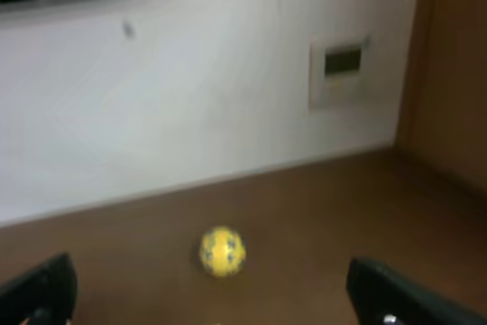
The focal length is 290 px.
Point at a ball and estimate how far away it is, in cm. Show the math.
Location: (222, 249)
Opposite edges: (222, 227), (222, 276)
Size in the image = 276 − 227 = 49 px
Physical size ≈ 6.7 cm
Distance = focal length × physical size ÷ size in the image = 290 × 6.7 ÷ 49 = 39.7 cm
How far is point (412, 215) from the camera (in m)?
0.492
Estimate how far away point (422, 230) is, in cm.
45.7
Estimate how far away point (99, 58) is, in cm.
52.2
